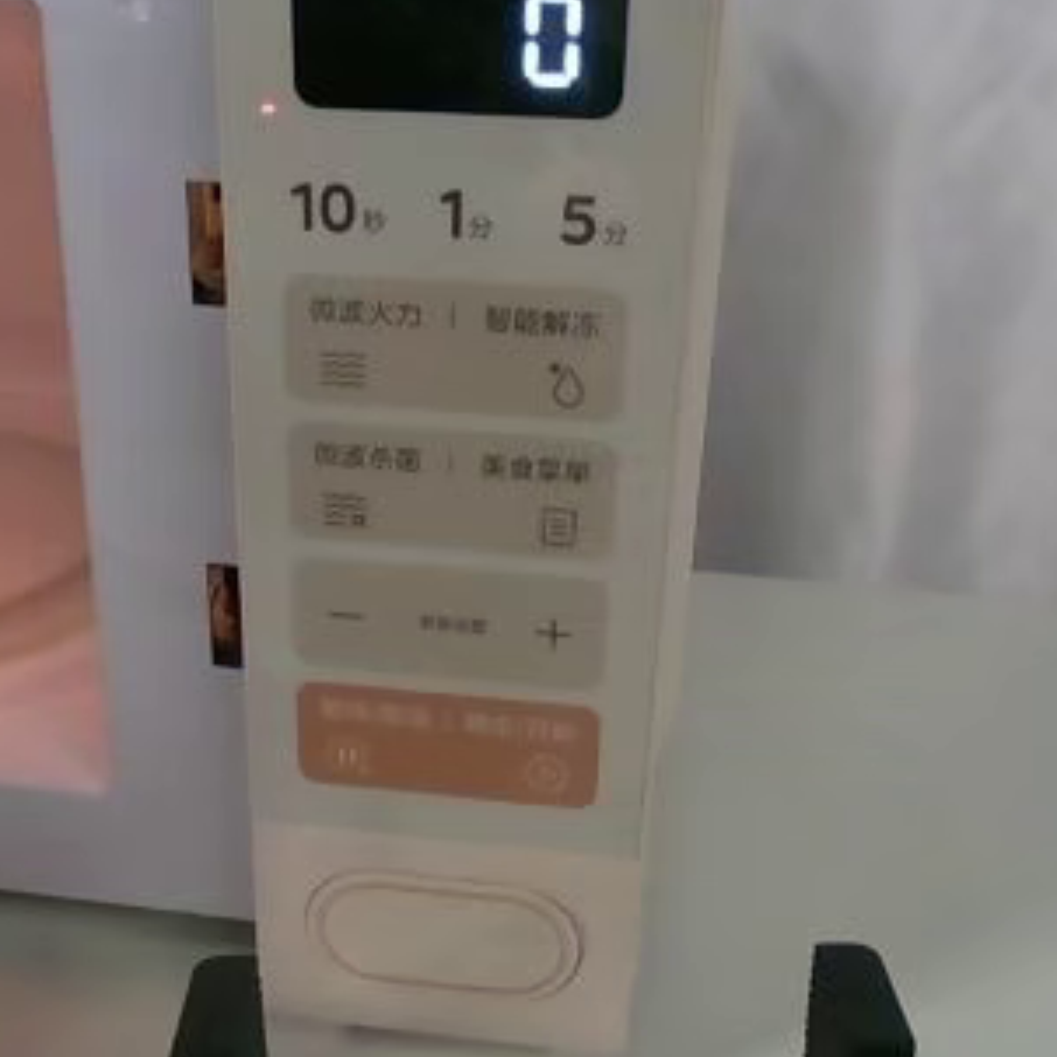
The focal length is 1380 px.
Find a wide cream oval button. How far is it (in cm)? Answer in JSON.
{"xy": [407, 929], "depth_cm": 28.7}
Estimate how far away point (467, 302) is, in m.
0.232
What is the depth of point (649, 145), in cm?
21.8
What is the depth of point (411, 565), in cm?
25.2
